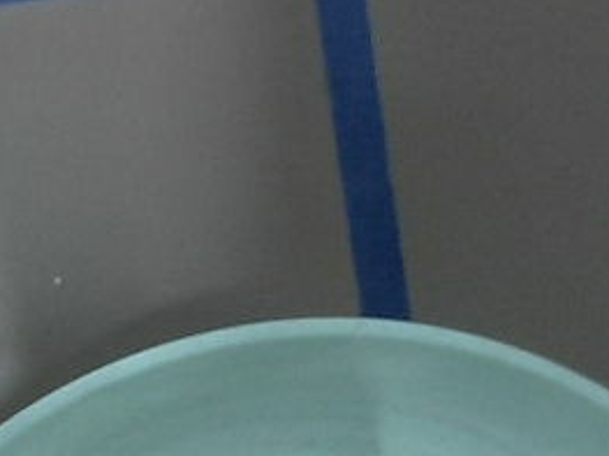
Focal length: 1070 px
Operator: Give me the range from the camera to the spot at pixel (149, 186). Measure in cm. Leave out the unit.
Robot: 20.8
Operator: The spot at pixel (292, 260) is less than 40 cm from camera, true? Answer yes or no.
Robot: yes
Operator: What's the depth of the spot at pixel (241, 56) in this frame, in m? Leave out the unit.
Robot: 0.211
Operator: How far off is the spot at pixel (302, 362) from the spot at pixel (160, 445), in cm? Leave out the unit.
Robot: 3.2
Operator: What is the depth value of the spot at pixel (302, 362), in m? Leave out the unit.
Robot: 0.195
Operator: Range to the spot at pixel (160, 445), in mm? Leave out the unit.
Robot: 200
